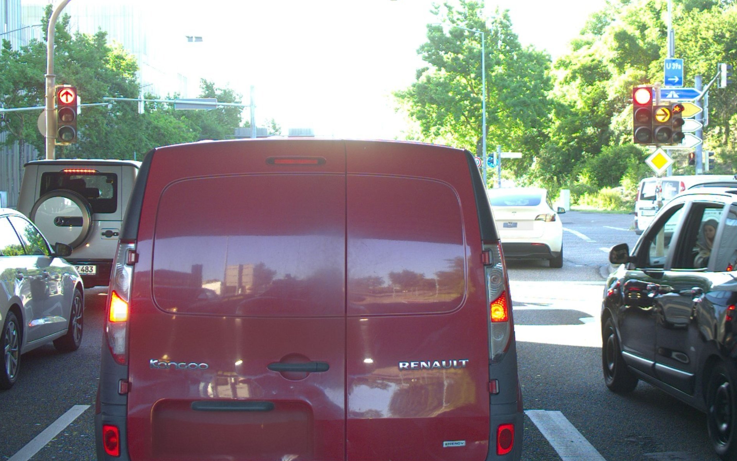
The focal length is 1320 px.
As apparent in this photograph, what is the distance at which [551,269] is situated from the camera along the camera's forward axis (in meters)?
26.1

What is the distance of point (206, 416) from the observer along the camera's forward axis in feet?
16.6

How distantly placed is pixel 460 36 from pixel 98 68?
858 inches

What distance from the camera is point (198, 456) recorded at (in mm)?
5033

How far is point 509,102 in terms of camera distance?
7376cm

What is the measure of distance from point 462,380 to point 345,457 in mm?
541

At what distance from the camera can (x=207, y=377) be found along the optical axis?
5073 mm

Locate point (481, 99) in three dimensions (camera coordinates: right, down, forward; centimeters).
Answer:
(625, -719, 7304)

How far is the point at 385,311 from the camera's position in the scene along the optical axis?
508 cm

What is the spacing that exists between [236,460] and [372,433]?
0.53m

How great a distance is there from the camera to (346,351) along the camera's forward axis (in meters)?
5.07

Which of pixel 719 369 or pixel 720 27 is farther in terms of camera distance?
pixel 720 27

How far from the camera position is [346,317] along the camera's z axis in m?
5.06

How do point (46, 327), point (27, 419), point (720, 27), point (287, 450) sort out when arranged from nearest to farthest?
point (287, 450) → point (27, 419) → point (46, 327) → point (720, 27)

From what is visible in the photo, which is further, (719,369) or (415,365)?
(719,369)

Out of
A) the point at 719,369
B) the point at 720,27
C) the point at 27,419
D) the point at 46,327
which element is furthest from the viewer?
the point at 720,27

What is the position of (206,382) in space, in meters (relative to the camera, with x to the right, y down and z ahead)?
(-0.62, 0.58, 5.07)

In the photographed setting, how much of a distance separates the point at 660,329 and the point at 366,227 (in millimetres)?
4697

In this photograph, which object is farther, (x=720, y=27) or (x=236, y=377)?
(x=720, y=27)

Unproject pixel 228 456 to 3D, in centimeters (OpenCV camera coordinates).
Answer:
(-53, 84, 499)

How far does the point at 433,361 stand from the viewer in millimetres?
5106

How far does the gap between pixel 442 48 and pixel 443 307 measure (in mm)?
69309

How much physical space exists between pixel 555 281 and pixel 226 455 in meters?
18.2
